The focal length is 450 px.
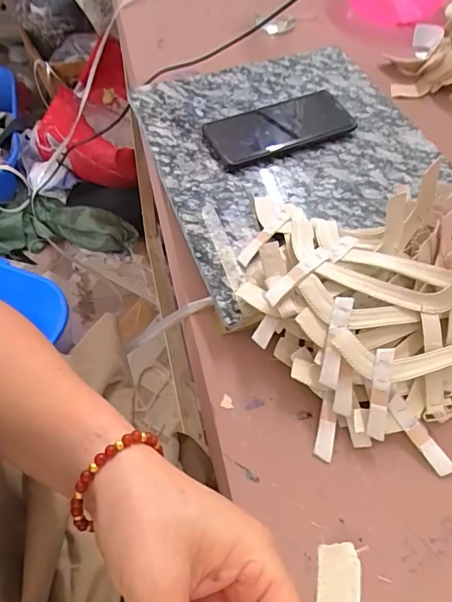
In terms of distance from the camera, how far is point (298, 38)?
2.276 feet

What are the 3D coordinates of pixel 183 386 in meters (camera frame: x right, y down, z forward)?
(-0.098, 0.195, 1.022)

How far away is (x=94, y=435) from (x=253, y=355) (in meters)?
0.18

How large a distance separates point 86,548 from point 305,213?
1.151ft

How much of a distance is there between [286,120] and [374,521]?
0.41 metres

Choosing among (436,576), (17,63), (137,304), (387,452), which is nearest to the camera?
(436,576)

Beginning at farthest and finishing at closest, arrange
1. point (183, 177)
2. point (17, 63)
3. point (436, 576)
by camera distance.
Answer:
1. point (17, 63)
2. point (183, 177)
3. point (436, 576)

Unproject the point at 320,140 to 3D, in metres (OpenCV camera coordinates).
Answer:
(0.105, -0.178, 0.500)

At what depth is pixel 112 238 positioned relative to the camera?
1312 millimetres

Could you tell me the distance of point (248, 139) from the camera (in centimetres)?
49.2

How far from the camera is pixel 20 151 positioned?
1349 millimetres

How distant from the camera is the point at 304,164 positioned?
484 millimetres

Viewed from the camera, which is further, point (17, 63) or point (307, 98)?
point (17, 63)

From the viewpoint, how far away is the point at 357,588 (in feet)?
0.62

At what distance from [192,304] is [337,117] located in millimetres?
275

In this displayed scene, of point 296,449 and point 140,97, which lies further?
point 140,97

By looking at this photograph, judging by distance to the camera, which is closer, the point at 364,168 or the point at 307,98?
the point at 364,168

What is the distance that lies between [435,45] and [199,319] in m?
0.54

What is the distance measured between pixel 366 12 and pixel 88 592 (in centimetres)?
83.5

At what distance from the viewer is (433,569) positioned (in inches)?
12.46

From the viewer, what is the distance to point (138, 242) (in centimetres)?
130.4

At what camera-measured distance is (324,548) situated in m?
0.19

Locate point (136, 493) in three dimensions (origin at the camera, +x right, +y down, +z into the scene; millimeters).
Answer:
(-40, 87, 202)
